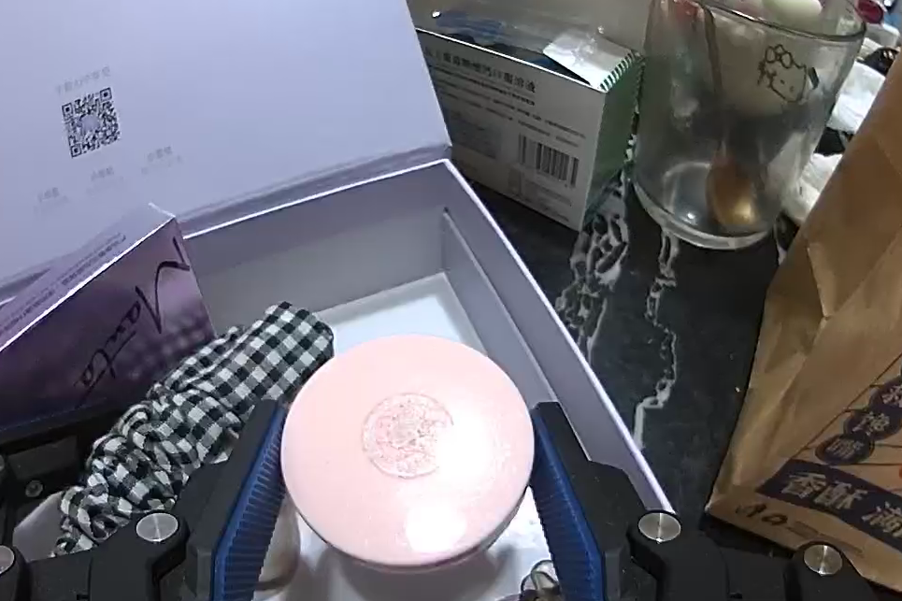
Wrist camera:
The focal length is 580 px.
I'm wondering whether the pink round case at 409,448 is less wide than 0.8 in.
no
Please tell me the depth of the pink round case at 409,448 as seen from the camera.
10 cm
